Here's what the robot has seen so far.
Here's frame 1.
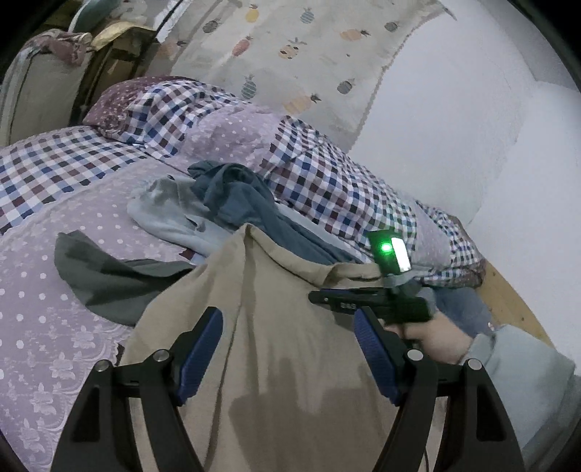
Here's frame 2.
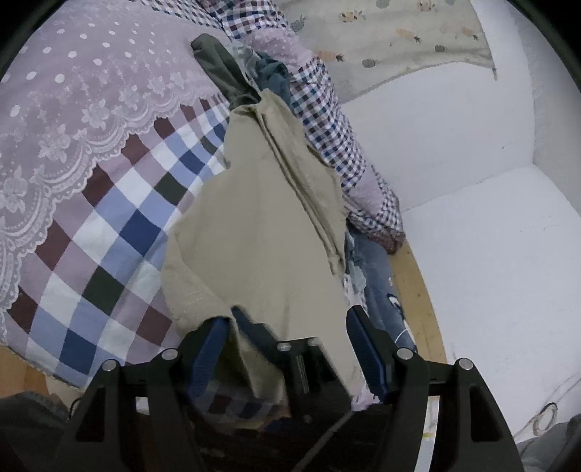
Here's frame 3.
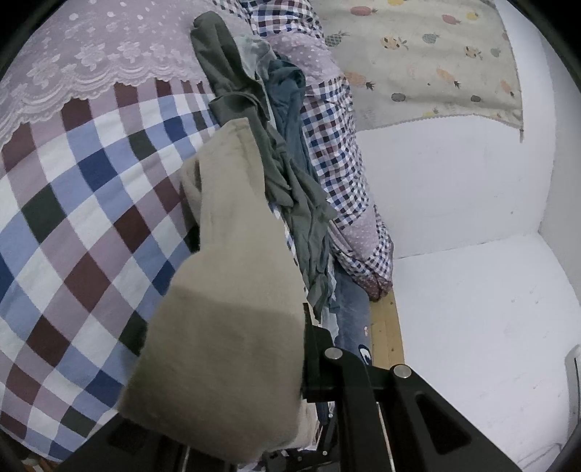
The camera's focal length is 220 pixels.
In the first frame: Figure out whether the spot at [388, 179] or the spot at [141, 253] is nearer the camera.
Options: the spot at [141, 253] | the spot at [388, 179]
the spot at [141, 253]
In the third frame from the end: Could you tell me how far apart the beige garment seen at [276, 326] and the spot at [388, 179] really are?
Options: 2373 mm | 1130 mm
1130 mm
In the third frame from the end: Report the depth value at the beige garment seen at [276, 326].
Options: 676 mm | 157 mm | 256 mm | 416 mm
256 mm
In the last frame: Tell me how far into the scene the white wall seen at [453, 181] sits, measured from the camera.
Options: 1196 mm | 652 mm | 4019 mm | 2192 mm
1196 mm
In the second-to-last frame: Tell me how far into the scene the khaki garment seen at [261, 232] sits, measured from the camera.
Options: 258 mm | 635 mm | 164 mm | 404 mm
258 mm
